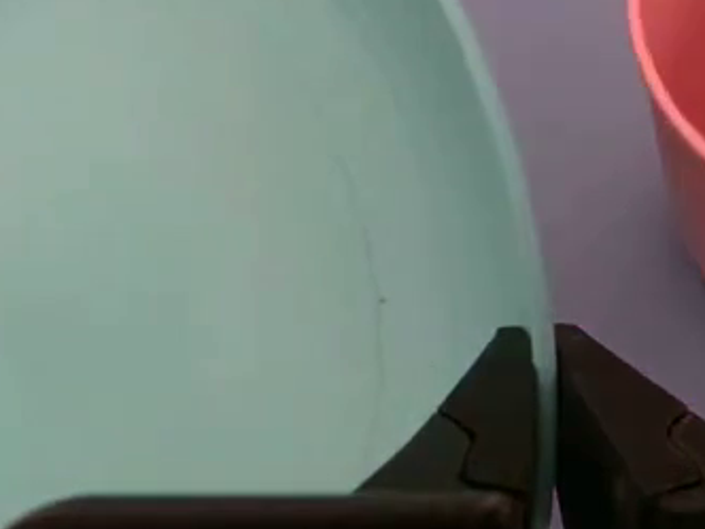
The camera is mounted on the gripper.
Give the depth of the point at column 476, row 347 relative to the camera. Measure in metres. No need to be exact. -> around 0.12 m
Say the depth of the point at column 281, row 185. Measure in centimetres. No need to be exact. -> around 13 cm
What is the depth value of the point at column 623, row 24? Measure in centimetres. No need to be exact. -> around 22 cm
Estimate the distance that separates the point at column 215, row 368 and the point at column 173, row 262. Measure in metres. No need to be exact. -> around 0.02 m
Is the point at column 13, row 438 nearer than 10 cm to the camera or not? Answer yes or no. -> no
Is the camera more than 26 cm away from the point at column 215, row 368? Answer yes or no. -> no
